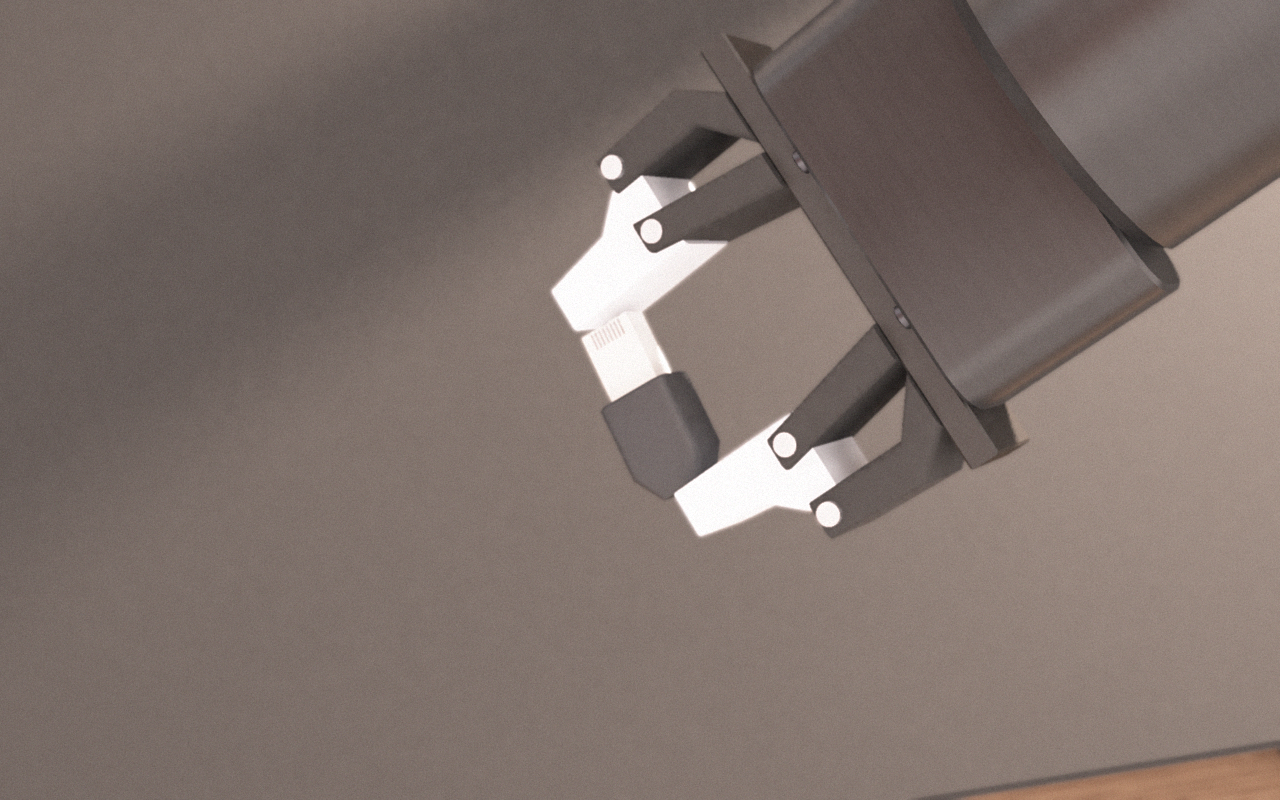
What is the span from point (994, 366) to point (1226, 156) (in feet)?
0.167

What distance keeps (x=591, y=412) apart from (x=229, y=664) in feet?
0.445

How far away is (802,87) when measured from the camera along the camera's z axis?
28.3 centimetres

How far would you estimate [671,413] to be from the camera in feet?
1.018

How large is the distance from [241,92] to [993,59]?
349 mm

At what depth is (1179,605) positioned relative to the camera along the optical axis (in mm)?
489

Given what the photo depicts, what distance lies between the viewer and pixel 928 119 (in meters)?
0.272

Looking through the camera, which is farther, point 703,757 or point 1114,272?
point 703,757

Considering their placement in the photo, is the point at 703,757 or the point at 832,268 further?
the point at 832,268

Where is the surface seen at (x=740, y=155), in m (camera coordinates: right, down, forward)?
(0.034, -0.082, 0.532)

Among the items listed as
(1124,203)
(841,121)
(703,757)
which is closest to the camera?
(1124,203)

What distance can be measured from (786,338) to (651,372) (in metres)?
0.204

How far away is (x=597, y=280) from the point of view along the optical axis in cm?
31.1

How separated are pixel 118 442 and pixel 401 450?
90 millimetres

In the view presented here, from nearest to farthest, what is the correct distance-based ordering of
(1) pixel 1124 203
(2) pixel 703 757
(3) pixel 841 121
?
(1) pixel 1124 203, (3) pixel 841 121, (2) pixel 703 757

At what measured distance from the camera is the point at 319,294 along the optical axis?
1.696 ft

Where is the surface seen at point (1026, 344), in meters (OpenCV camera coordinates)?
(0.066, -0.009, 0.269)

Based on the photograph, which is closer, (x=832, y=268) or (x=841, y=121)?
(x=841, y=121)

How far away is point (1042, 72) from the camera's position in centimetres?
24.5

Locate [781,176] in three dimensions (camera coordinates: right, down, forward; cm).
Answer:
(2.6, -4.1, 29.0)

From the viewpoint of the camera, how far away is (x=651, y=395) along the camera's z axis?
31.2 cm

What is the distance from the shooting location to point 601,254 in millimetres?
310

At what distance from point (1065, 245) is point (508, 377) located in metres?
0.271
